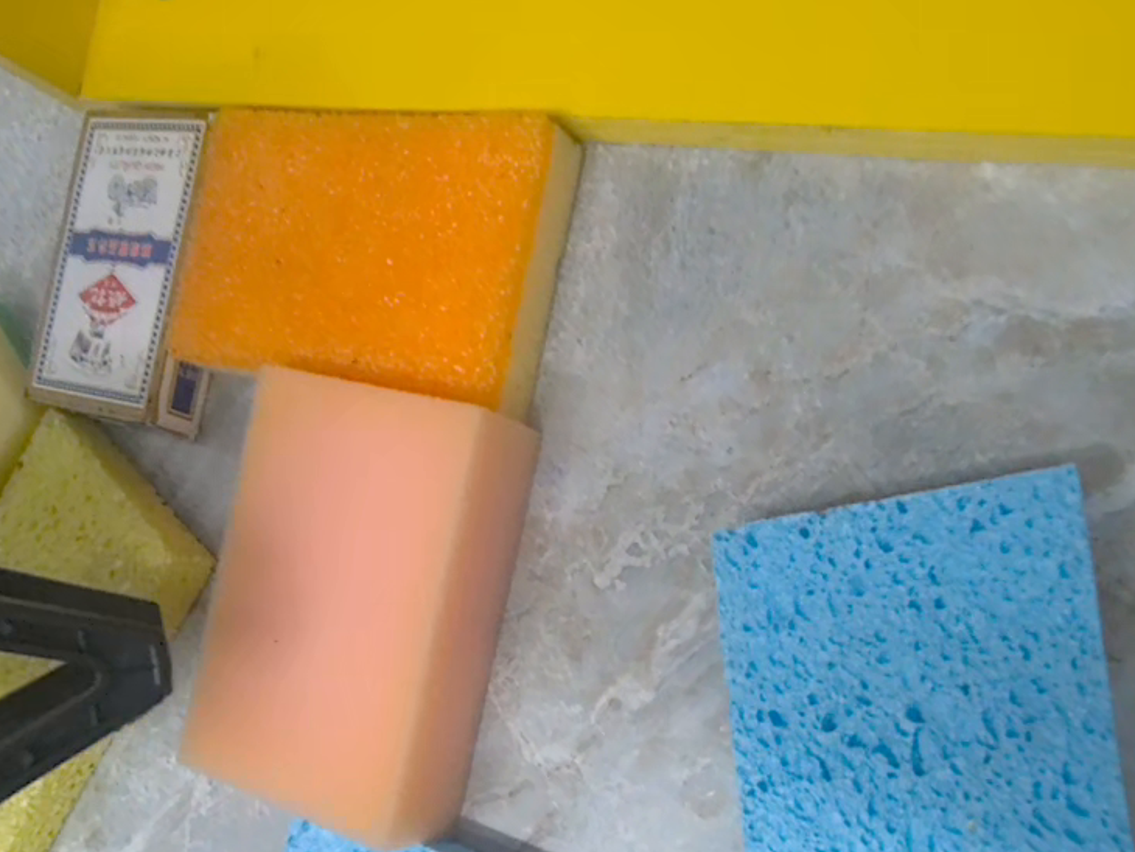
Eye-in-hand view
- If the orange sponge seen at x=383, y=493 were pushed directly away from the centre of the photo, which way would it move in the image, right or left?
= left
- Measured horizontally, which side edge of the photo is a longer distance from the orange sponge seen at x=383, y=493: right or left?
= right
